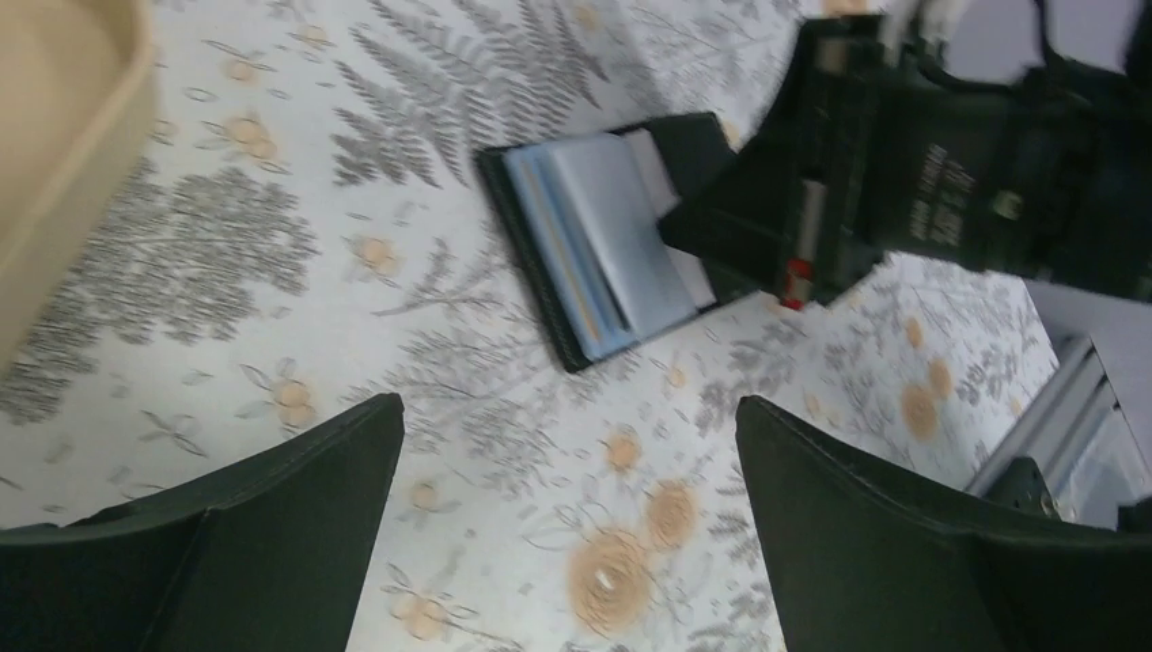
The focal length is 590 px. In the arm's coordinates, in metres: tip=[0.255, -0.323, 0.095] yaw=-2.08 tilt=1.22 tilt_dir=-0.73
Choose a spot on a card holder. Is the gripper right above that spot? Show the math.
Card holder: pixel (689, 139)
Where the gripper would land: (453, 437)
Error right in the image ≈ 0.115 m
Error up in the image ≈ 0.163 m
Image right, in the arm's axes = (cos(yaw), sin(yaw)) = (cos(-2.08), sin(-2.08)) = (-0.487, -0.873)
Image up, in the arm's axes = (-sin(yaw), cos(yaw)) = (0.873, -0.487)
Move = error right × image right + error up × image up = 0.115 × (-0.487, -0.873) + 0.163 × (0.873, -0.487) = (0.086, -0.180) m
Target = tip + move = (0.255, -0.323) + (0.086, -0.180) = (0.341, -0.503) m
Distance to move = √(0.086² + (-0.180)²) = 0.199 m
Lined up (within 0.02 m)? 0.199 ≥ 0.02, so no
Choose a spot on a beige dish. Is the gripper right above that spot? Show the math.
Beige dish: pixel (78, 107)
Where the gripper would land: (453, 437)
Error right in the image ≈ -0.129 m
Error up in the image ≈ 0.092 m
Image right, in the arm's axes = (cos(yaw), sin(yaw)) = (cos(-2.08), sin(-2.08)) = (-0.487, -0.873)
Image up, in the arm's axes = (-sin(yaw), cos(yaw)) = (0.873, -0.487)
Move = error right × image right + error up × image up = -0.129 × (-0.487, -0.873) + 0.092 × (0.873, -0.487) = (0.143, 0.068) m
Target = tip + move = (0.255, -0.323) + (0.143, 0.068) = (0.398, -0.255) m
Distance to move = √(0.143² + 0.068²) = 0.158 m
Lined up (within 0.02 m)? 0.158 ≥ 0.02, so no
